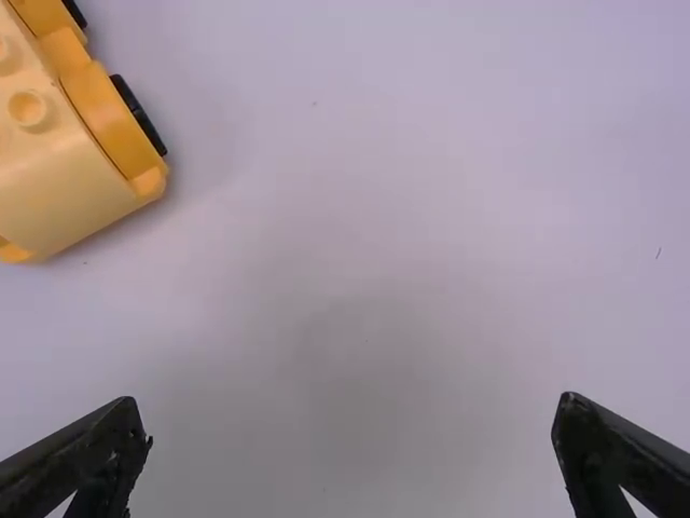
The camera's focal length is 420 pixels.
Could you work out the distance between pixel x=281, y=237 and the car at x=64, y=151 (inches)? Round it. Format: JSON
Answer:
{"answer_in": 3}
Could you tell me how far apart pixel x=231, y=491 and pixel x=318, y=357 really are (inches)? Round it. Format: JSON
Answer:
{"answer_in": 2}
How far into the scene is pixel x=31, y=253, counting from the camera (inches)? Round it. Format: JSON
Answer:
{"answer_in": 5}
The car at x=64, y=151 — depth (inches)? Round it. Format: JSON
Answer:
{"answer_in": 4}
Is pixel x=73, y=43 set back farther from the camera than pixel x=231, y=491? Format: JSON
Answer:
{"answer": false}
Distance of pixel x=281, y=237 from the lens (inches)? Round it. Format: JSON
Answer:
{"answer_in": 6}
